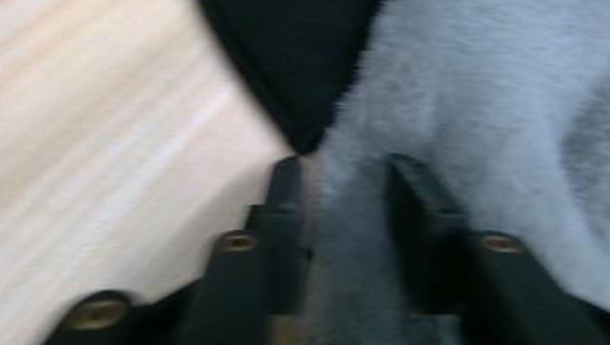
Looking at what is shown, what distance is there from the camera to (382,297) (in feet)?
0.297

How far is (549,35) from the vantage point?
0.357 feet

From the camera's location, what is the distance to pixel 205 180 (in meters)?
0.113

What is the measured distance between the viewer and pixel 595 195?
0.110 metres

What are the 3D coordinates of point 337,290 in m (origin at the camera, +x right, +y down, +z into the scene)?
(0.008, 0.029, 0.090)

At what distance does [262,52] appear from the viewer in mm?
115

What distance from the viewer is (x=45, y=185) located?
107 millimetres

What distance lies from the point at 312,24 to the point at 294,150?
42 millimetres

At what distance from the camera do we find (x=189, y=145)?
0.115 m

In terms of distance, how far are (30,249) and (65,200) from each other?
1.5cm

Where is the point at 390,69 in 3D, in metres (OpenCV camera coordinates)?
(0.024, -0.029, 0.098)

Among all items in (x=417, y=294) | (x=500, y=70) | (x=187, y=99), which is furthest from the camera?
(x=187, y=99)

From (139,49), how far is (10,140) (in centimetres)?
4.7

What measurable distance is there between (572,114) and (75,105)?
15.8 cm

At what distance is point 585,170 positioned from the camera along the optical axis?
0.112 meters

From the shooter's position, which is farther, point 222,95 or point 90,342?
point 222,95

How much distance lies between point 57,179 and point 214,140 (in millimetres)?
46

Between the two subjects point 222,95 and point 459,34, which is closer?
point 459,34

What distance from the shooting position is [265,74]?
0.374 ft

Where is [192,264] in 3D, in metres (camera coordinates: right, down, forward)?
(-0.033, 0.027, 0.107)

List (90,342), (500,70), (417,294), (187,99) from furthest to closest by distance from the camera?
1. (187,99)
2. (500,70)
3. (417,294)
4. (90,342)

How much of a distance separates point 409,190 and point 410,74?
35mm

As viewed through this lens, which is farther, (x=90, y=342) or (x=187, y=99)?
(x=187, y=99)
